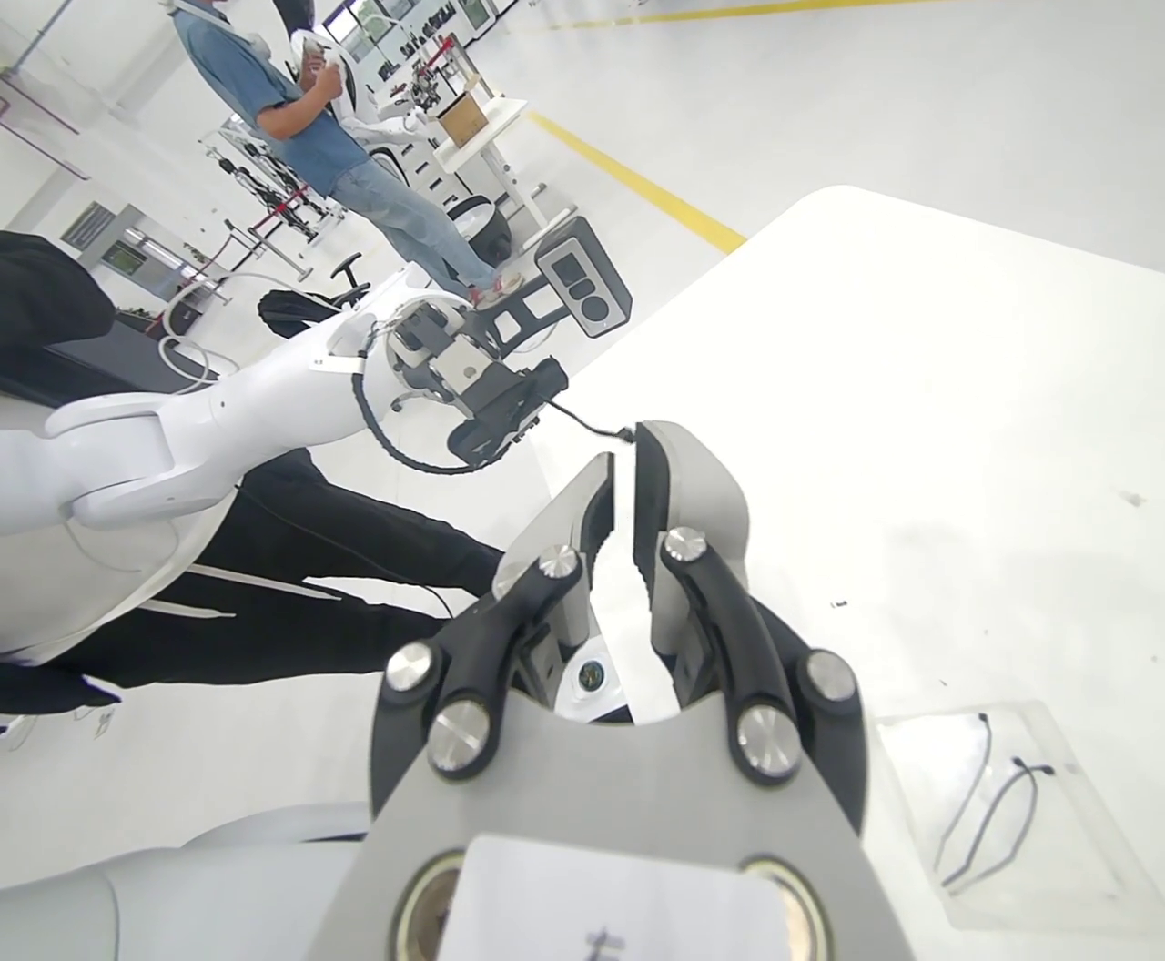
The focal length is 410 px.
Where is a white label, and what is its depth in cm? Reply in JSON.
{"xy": [528, 899], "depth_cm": 4.4}
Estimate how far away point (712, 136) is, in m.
2.212
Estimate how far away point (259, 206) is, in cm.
471.4
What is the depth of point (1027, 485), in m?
0.315
